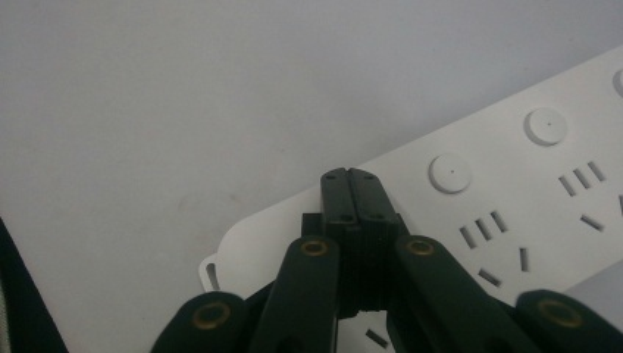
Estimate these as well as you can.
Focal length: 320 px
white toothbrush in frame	No.
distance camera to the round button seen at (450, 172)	11.4 centimetres.
